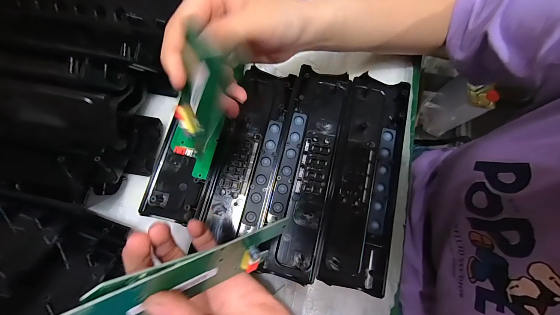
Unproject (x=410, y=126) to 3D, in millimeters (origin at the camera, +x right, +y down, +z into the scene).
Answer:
(170, -41, 317)

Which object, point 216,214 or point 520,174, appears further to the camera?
point 216,214

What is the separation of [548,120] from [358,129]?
160mm

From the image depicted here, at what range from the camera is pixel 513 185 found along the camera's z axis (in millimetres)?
203

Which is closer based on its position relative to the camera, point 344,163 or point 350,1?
point 350,1

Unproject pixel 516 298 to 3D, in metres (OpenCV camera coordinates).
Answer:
(0.186, 0.111, 0.192)

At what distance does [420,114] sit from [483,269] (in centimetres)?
100.5

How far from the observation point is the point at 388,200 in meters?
0.281

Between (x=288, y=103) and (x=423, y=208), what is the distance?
0.257 meters

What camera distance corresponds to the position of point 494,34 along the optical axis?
232 millimetres

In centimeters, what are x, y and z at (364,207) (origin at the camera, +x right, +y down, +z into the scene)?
(9.7, 5.8, 28.1)

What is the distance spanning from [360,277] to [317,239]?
0.194 ft

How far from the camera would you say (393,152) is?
0.296m

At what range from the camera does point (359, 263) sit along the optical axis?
26.2 centimetres

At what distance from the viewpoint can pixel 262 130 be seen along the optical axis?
0.302m

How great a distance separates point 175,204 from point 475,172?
0.315m

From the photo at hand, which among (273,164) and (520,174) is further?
(273,164)

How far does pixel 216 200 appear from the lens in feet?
0.913

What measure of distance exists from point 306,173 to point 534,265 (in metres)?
0.204

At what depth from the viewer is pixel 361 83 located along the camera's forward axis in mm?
315

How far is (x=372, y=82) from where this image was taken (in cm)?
31.3
